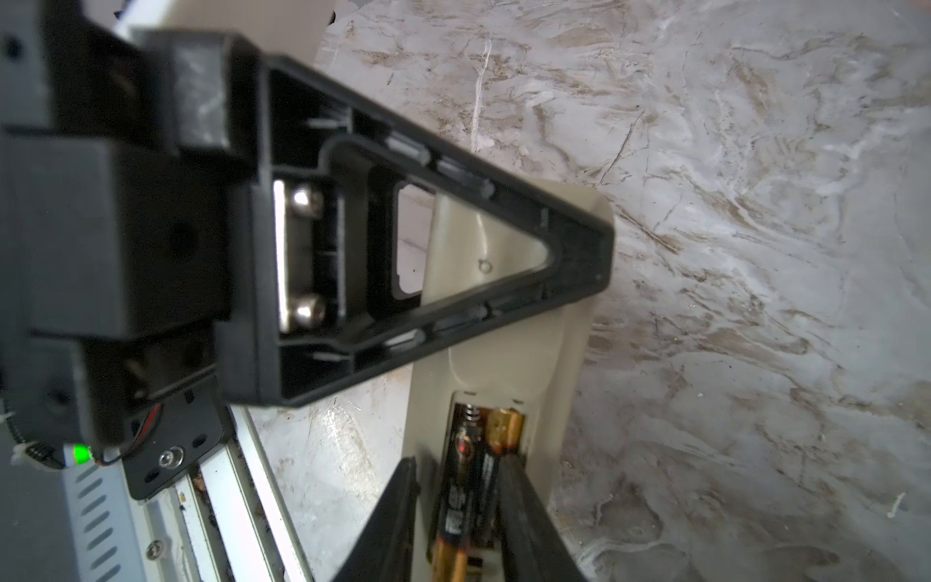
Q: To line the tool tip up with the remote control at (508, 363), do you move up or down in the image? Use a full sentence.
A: For the jaws to point directly at the remote control at (508, 363), the camera frame direction is up.
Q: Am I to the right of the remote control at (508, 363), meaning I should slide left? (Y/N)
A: N
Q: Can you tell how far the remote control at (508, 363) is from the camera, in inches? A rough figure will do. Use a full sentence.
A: Along the camera's viewing axis, the remote control at (508, 363) is 3 in out.
